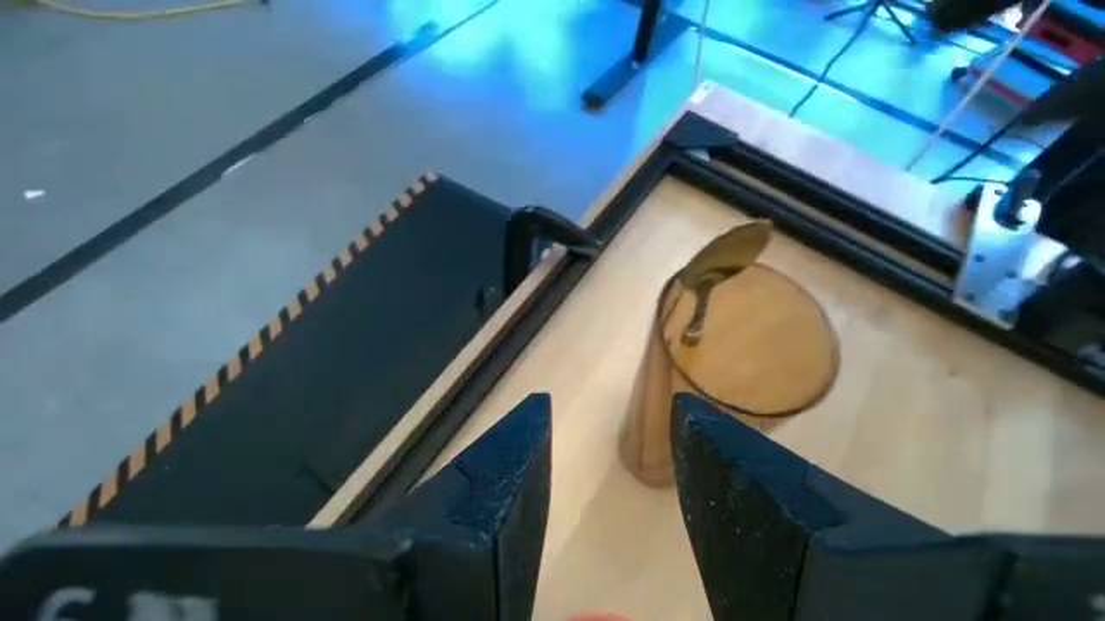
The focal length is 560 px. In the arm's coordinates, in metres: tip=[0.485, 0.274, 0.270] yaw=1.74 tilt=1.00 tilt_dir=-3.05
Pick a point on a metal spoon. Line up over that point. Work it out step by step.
Metal spoon: pixel (722, 261)
Spot straight below the gripper: below the image
Offset right in the image ≈ 0.085 m
Offset up in the image ≈ 0.141 m
Image right, in the arm's axes = (cos(yaw), sin(yaw)) = (cos(1.74), sin(1.74)) = (-0.168, 0.986)
Image up, in the arm's axes = (-sin(yaw), cos(yaw)) = (-0.986, -0.168)
Move = offset right × image right + offset up × image up = 0.085 × (-0.168, 0.986) + 0.141 × (-0.986, -0.168) = (-0.153, 0.060) m
Target = tip + move = (0.485, 0.274) + (-0.153, 0.060) = (0.332, 0.334) m
Distance to move = √((-0.153)² + 0.060²) = 0.164 m
Lined up to begin with (within 0.02 m)? 0.164 ≥ 0.02, so no
